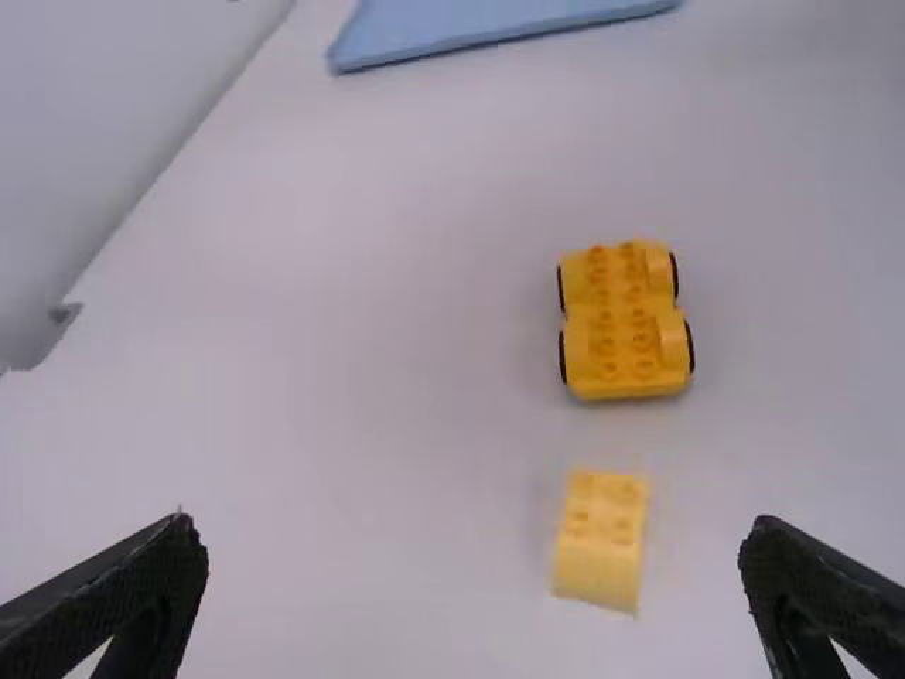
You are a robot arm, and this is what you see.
1. What would a ruler say the yellow block located at (601, 526) is, lengthwise?
A) 2.0 inches
B) 3.9 inches
C) 1.0 inches
A
2. Range to the yellow block located at (601, 526)?
A) 8.4 inches
B) 15.5 inches
A
3. Width of the yellow block located at (601, 526) greater than 3 inches?
A) Yes
B) No
B
